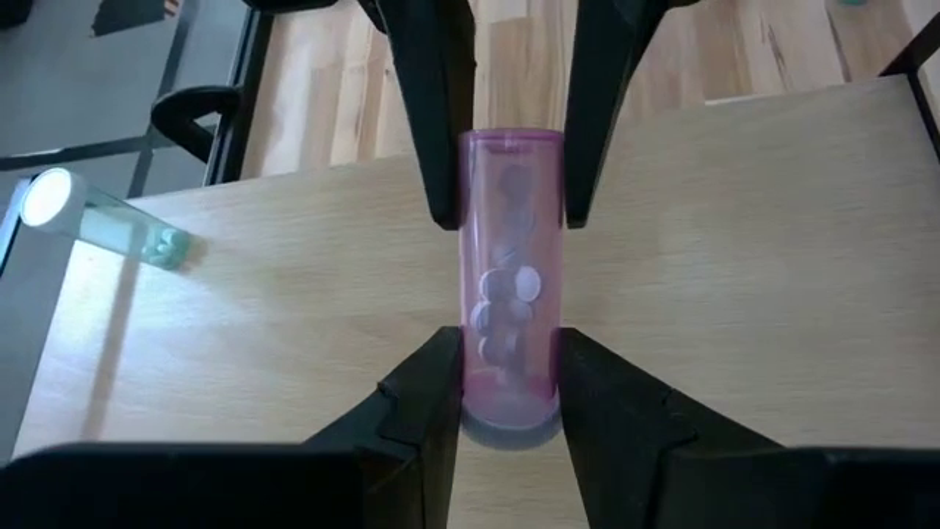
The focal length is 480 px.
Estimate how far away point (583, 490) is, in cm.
8.6
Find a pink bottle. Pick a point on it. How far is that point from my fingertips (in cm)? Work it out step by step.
Where the fingertips would meet: at (517, 351), depth ≈ 11.0 cm
Pink bottle: at (511, 279), depth ≈ 9.8 cm
Forward = object depth − fingertip depth = 9.8 − 11.0 = -1.2 cm
Right of the fingertips ≈ -0.2 cm
Down from the fingertips ≈ -1.7 cm
Straight-line distance = √(forward² + right² + down²) = √((-1.2)² + (-0.2)² + (-1.7)²) = 2.1 cm
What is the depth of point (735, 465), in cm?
4.6
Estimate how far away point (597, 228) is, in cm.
18.4
